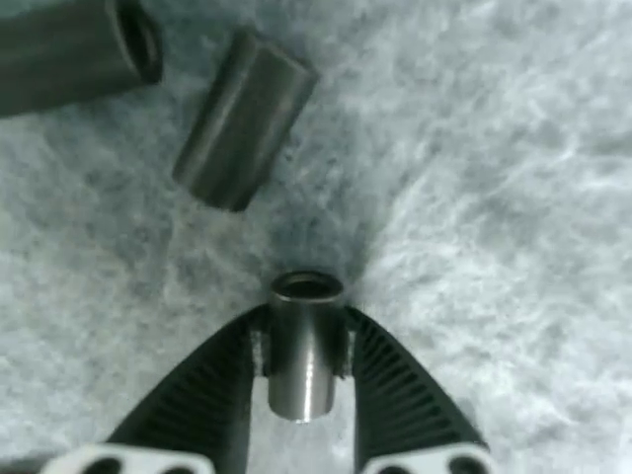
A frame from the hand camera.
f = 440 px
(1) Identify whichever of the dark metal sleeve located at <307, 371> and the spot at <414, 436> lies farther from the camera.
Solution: dark metal sleeve located at <307, 371>
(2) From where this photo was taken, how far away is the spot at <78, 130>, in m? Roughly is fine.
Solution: 0.10
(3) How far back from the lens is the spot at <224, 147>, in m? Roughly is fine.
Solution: 0.10
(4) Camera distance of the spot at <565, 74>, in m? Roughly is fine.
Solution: 0.10
